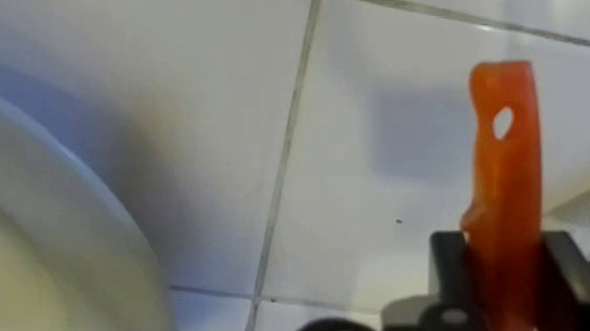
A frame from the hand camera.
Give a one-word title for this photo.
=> Grip
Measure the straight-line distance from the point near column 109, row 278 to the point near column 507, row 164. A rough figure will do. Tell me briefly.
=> Around 136 mm.
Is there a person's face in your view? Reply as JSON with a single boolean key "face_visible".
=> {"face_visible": false}
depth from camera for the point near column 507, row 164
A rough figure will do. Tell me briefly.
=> Roughly 156 mm from the viewpoint.
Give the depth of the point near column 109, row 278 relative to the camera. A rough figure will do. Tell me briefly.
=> It's about 241 mm away.
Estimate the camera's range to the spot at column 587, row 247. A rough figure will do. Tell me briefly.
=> Estimated at 251 mm.
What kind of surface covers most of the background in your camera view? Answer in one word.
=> Tile
